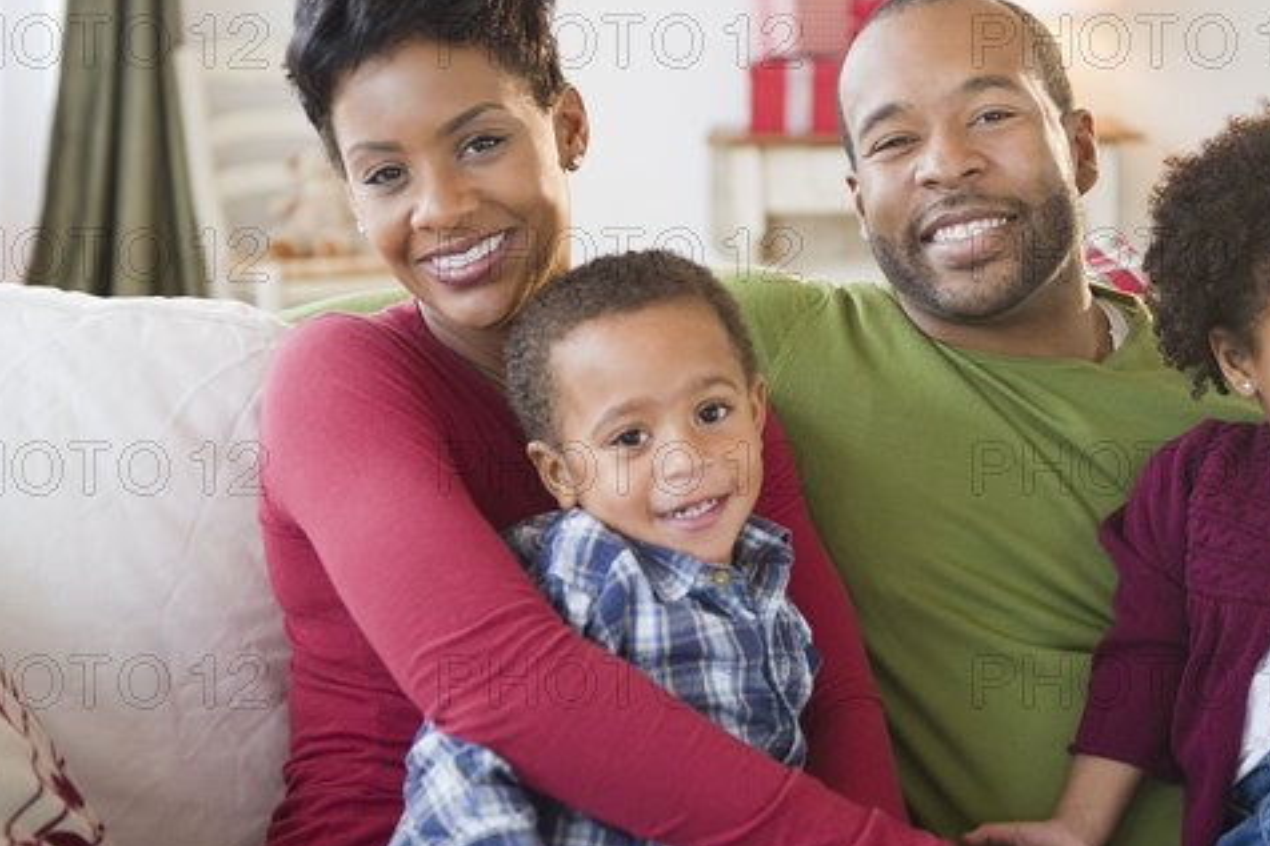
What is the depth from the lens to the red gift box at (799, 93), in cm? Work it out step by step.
Edge pixels: (748, 98), (836, 98)
Real size across the line of sight ~ 25.4 cm
Size in pixels = 836 - 748 = 88 px
Focal length ~ 1760 px
Distance from the camera = focal length * real size / size in pixels = 1760 * 25.4 / 88 = 508.0 cm
